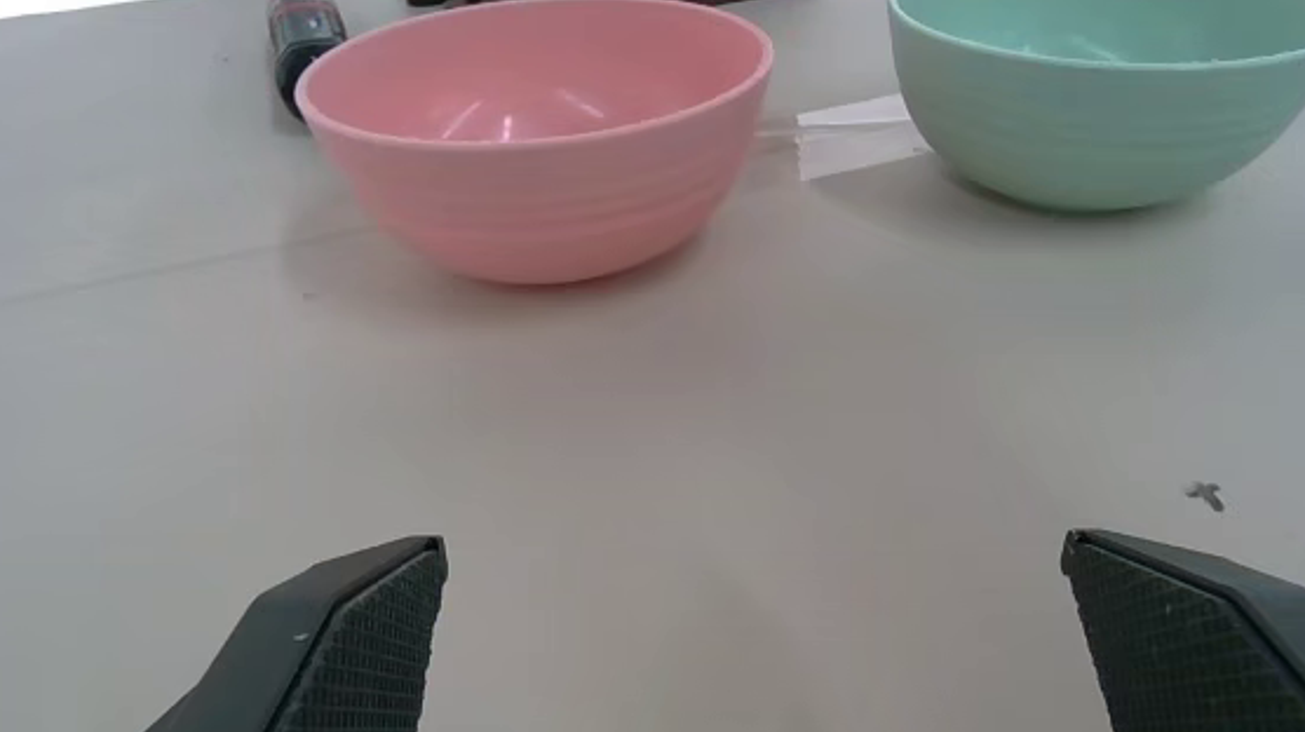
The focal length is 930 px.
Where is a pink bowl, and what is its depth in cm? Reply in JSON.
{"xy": [498, 111], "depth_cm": 34.2}
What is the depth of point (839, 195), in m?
0.341
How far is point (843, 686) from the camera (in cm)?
16.8
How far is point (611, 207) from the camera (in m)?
0.257
